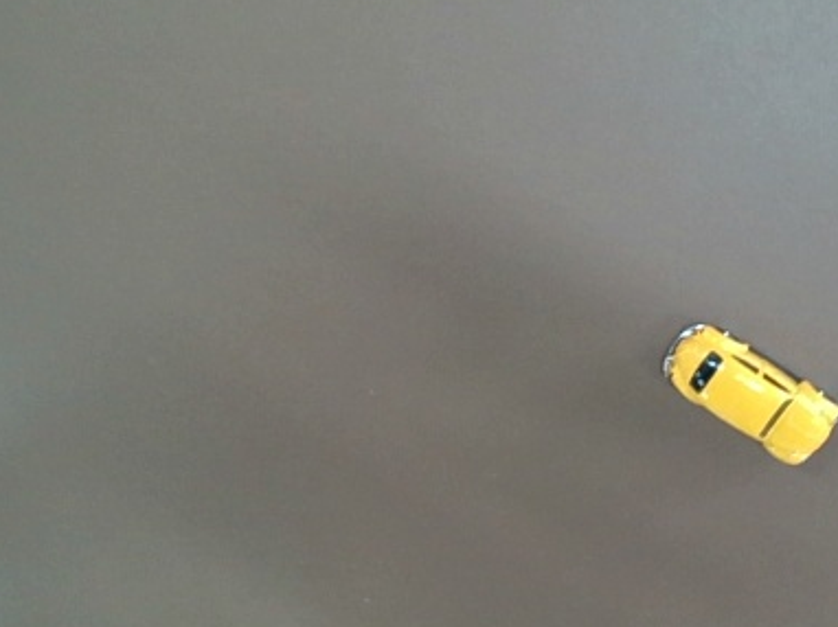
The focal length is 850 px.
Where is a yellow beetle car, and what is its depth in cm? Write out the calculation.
Pixel: (716, 369)
Edge pixels: (673, 341), (824, 440)
Apparent size = √((824 - 673)² + (440 - 341)²) = 181 px
Physical size ≈ 10.8 cm
Distance from the camera = focal length · physical size / apparent size = 850 · 10.8 / 181 = 50.7 cm
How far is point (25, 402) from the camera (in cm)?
66.4
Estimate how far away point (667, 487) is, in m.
0.56
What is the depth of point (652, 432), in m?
0.56
